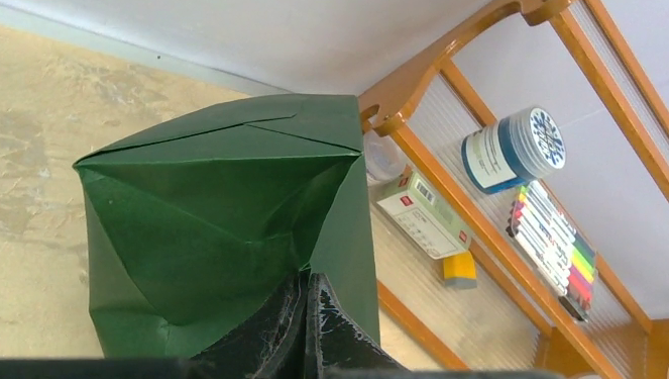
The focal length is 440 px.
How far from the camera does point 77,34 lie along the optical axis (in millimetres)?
396

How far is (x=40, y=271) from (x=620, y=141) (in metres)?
0.72

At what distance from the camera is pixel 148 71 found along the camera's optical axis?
42.0cm

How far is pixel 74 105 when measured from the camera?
1.204ft

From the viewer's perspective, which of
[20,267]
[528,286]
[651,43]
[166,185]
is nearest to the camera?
[166,185]

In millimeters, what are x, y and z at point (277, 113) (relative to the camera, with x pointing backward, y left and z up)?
(-175, 23, 30)

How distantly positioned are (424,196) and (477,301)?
0.21 metres

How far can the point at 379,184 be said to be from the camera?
49.7 cm

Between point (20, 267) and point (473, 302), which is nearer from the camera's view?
point (20, 267)

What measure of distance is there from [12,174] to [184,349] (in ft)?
0.84

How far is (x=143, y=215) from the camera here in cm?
14.8

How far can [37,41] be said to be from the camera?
1.198ft

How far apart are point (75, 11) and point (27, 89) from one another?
0.296 feet

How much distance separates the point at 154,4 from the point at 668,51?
54.4 centimetres

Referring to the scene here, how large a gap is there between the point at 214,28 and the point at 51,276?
0.26 meters

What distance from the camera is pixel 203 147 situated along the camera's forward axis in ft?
0.47

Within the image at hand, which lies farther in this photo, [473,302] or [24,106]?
[473,302]

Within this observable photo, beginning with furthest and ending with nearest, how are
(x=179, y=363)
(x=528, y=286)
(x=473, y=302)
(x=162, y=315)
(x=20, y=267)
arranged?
(x=473, y=302) → (x=528, y=286) → (x=20, y=267) → (x=162, y=315) → (x=179, y=363)

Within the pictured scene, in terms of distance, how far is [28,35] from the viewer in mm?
362

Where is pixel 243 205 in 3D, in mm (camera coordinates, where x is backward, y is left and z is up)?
(-142, 30, -5)

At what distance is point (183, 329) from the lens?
166 millimetres

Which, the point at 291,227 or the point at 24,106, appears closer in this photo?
the point at 291,227

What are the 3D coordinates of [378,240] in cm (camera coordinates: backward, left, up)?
(-52.1, -5.3, -6.1)
